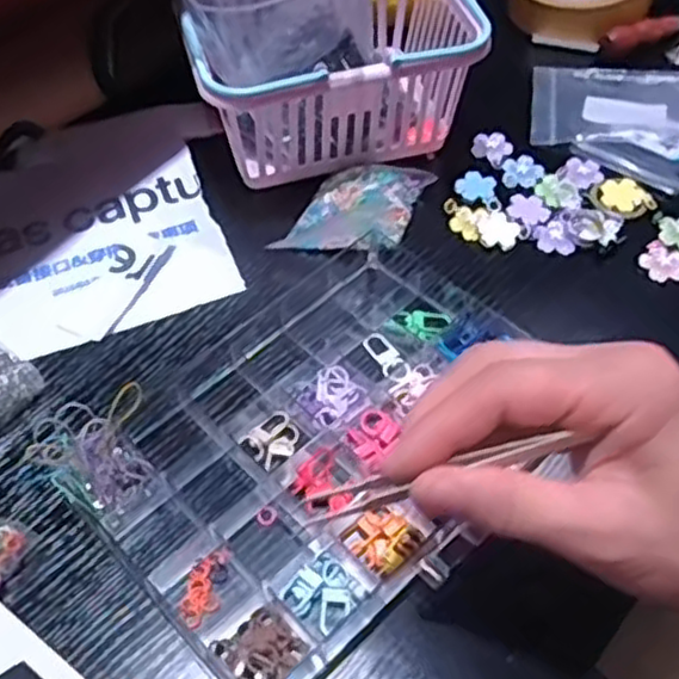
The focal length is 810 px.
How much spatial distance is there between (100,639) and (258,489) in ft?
0.30

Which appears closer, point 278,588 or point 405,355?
point 278,588

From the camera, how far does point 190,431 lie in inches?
15.06

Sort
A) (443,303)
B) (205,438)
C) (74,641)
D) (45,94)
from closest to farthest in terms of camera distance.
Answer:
(74,641) < (205,438) < (443,303) < (45,94)

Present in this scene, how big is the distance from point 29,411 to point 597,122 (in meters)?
0.37

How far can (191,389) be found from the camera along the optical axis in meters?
0.40

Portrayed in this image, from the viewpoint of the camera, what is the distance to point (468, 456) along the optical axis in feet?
0.91

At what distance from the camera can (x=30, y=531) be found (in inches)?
13.82

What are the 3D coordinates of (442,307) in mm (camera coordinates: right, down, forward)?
(53, -17, 425)

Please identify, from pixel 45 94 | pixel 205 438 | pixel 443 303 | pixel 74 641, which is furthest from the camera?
pixel 45 94

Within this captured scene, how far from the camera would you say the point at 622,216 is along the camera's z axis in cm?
46.3

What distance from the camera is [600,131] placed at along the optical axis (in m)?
0.51

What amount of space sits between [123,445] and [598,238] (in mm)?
276

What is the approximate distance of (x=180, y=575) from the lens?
0.34m

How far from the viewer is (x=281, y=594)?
33.5 centimetres

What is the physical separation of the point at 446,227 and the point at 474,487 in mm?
231

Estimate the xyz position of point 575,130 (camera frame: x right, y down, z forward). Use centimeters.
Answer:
(14.5, -12.9, 50.9)

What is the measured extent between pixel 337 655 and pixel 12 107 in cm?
35.5

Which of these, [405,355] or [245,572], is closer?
[245,572]

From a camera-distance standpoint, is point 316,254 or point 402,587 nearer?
point 402,587

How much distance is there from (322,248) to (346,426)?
118mm

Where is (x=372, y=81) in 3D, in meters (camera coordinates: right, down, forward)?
(0.017, -0.135, 0.427)

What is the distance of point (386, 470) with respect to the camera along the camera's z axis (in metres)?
0.29
